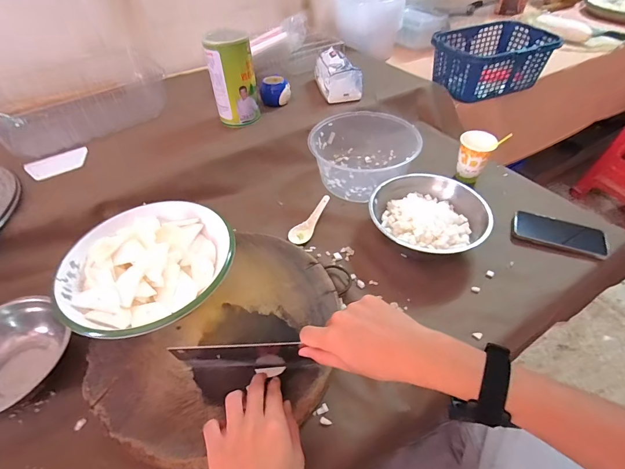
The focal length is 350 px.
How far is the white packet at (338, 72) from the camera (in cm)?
91.8
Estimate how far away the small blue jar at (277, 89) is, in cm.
87.4
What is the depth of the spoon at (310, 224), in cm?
68.7
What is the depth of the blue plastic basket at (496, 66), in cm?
104.5
